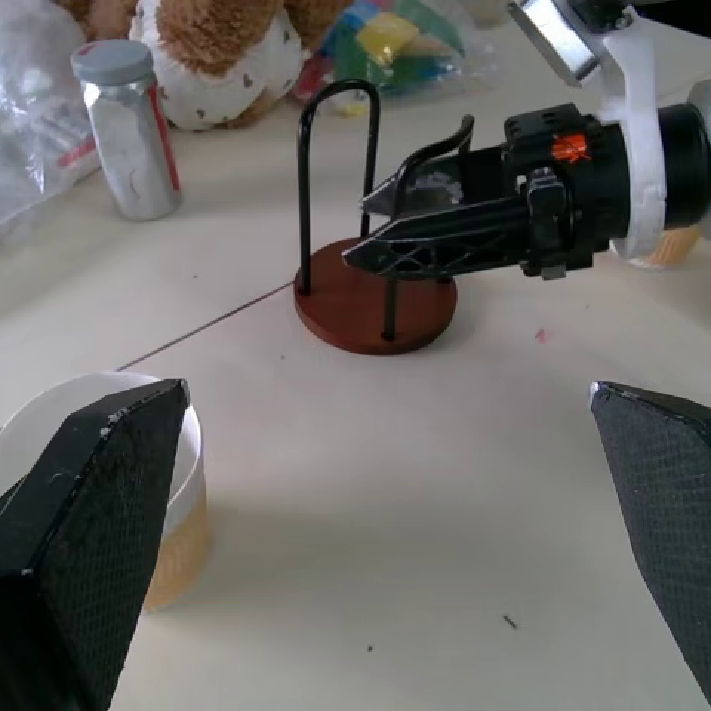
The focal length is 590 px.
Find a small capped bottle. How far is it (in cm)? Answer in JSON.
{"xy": [128, 131], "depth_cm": 36.6}
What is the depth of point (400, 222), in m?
0.24
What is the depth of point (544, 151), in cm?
22.7
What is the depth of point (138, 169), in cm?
38.9
